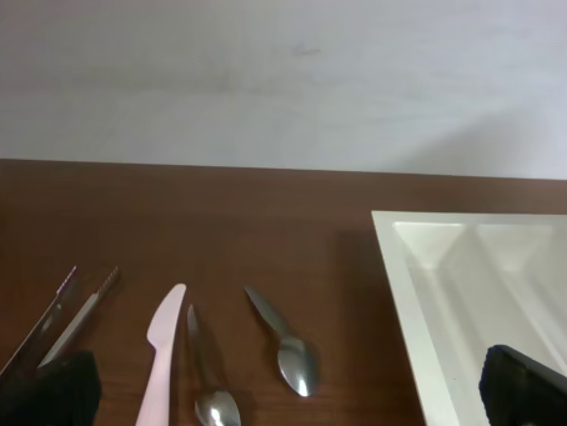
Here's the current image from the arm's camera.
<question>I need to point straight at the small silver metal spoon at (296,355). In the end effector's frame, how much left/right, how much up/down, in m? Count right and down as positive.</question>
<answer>0.002, 0.137</answer>
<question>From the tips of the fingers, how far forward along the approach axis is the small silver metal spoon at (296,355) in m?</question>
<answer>0.147</answer>
